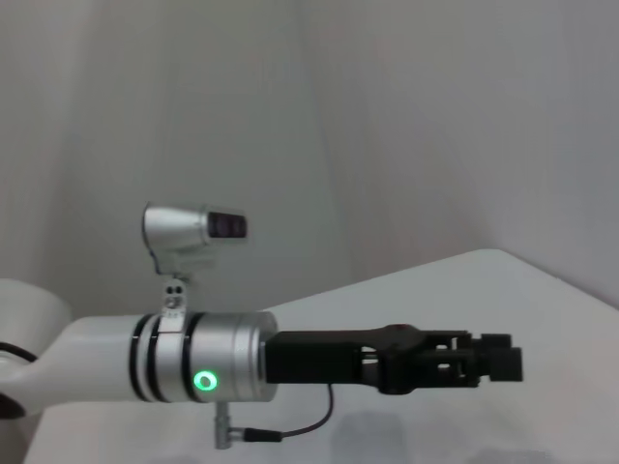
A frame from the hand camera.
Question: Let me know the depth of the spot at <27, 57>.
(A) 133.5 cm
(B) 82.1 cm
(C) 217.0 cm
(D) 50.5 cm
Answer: (B) 82.1 cm

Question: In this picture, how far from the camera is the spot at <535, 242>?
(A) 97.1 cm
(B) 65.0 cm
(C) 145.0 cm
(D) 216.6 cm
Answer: (B) 65.0 cm

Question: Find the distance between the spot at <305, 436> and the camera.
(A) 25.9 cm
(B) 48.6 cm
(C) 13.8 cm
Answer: (B) 48.6 cm

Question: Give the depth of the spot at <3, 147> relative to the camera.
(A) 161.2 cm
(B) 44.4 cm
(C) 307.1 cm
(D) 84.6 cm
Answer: (D) 84.6 cm

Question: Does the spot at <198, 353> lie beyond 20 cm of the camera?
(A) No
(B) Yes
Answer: (B) Yes

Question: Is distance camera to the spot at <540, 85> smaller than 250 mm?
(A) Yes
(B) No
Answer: (B) No

